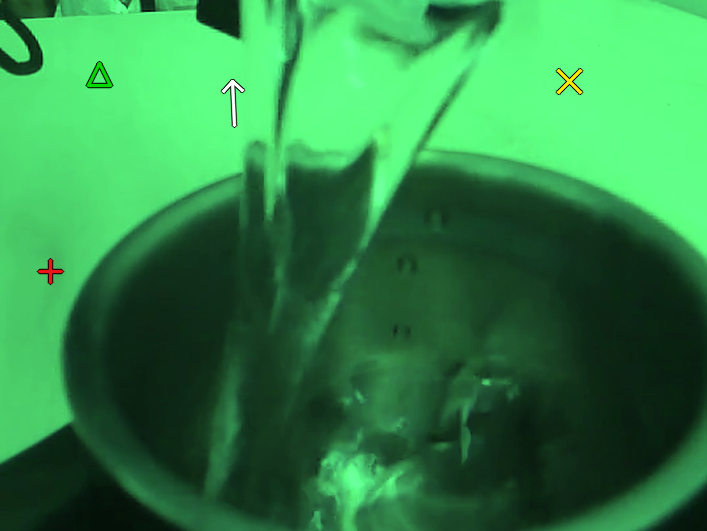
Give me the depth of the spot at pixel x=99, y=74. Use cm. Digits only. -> 38.1
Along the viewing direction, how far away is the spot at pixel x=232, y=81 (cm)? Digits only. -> 38.0
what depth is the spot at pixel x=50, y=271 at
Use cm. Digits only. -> 22.3
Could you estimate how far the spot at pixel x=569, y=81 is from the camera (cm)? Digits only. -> 40.0
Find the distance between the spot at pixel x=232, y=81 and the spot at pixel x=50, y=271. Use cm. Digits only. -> 19.4
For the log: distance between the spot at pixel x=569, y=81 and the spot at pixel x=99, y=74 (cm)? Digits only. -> 28.4
